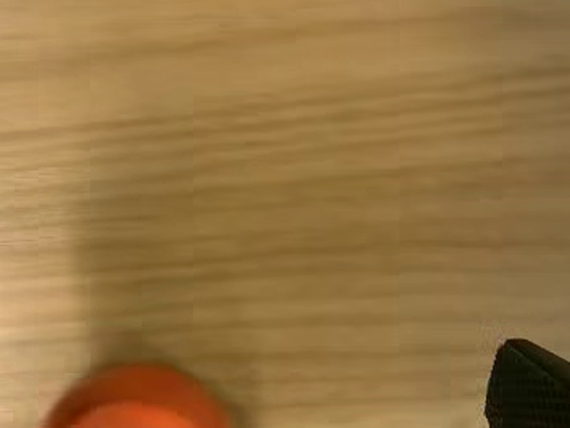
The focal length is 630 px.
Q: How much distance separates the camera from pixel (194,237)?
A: 14.5cm
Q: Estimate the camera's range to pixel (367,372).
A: 15.4cm
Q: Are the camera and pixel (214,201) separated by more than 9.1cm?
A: yep
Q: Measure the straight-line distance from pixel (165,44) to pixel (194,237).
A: 4.5cm
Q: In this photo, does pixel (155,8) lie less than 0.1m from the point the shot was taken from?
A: nope
